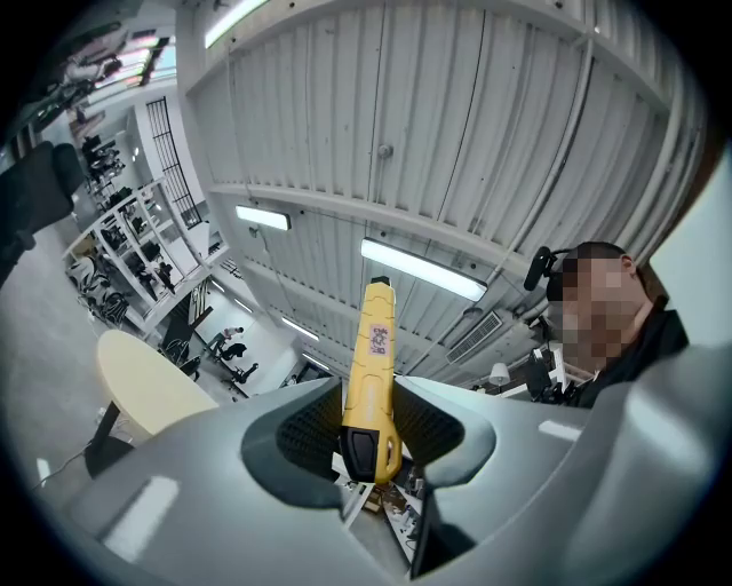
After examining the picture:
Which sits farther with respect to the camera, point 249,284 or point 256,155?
point 249,284

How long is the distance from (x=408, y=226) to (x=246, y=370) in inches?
252.98

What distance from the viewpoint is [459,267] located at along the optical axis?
5.497 feet

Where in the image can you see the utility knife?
(373, 361)

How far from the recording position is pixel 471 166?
103.8cm

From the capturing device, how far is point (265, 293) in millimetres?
4904

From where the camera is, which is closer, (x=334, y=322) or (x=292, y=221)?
(x=292, y=221)

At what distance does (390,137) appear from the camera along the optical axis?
1.148 m

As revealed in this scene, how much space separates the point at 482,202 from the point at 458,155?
0.429 metres

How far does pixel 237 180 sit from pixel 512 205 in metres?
3.690

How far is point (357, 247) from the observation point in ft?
7.066

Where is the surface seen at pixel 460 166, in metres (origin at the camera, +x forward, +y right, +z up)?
(1.077, 0.757, 0.980)

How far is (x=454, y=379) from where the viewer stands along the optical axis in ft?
10.947

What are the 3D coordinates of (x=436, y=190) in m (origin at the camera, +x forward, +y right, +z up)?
(1.301, 0.624, 0.868)

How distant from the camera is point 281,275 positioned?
3575 millimetres

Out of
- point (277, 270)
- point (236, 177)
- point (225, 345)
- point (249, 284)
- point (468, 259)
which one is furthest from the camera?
point (225, 345)

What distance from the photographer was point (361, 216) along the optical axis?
1.587 metres

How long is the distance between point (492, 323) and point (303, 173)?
106.96 inches
